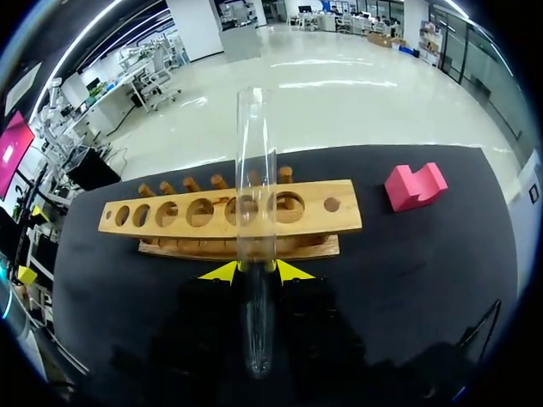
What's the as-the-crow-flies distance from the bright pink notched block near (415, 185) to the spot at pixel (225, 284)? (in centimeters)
20.8 centimetres

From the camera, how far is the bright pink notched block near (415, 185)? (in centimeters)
15.7 centimetres

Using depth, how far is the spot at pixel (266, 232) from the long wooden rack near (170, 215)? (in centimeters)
8.4 centimetres

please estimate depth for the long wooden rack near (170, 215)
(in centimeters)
12.7 centimetres

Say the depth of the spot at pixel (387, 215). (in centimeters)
18.3 centimetres

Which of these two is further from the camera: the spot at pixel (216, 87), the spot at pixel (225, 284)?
The spot at pixel (216, 87)

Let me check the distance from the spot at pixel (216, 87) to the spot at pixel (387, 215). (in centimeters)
274.3 centimetres

